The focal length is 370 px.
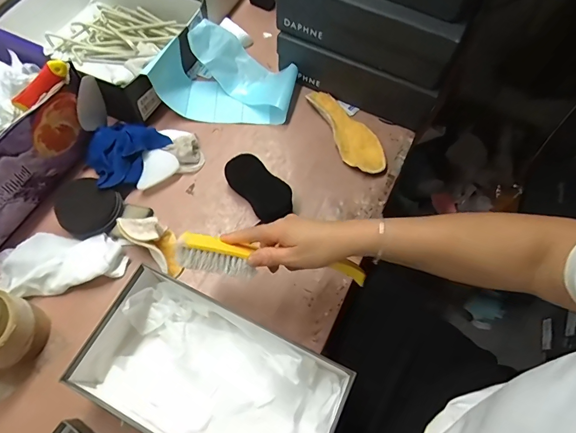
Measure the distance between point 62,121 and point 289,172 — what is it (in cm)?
35.7

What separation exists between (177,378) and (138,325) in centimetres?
9.0

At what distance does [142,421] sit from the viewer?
42.9cm

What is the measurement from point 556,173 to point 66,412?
4.350ft

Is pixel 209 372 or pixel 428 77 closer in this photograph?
pixel 209 372

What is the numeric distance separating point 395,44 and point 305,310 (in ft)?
1.388

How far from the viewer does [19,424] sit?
46.2cm

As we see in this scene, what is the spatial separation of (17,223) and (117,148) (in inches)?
7.39

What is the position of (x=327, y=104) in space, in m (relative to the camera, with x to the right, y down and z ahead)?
(0.073, -0.206, 0.679)

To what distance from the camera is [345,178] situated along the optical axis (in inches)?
24.84

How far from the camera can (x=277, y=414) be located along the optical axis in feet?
1.449

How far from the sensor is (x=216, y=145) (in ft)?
2.190

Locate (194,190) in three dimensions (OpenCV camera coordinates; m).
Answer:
(-0.157, -0.044, 0.618)

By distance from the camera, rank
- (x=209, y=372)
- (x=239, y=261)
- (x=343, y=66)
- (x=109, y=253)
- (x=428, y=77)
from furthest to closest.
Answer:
(x=343, y=66) → (x=428, y=77) → (x=109, y=253) → (x=209, y=372) → (x=239, y=261)

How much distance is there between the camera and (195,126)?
669 millimetres

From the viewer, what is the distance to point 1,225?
0.534 m

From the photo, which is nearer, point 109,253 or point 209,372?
point 209,372

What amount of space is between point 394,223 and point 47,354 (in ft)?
1.586

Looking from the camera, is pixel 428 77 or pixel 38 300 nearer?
pixel 38 300

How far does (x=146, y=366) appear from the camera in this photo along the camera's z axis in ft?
1.550

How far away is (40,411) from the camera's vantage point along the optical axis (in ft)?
1.543

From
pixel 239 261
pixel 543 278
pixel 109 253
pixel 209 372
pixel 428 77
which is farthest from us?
pixel 428 77

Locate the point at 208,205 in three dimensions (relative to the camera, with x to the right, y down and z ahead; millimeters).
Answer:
(-132, -18, 607)
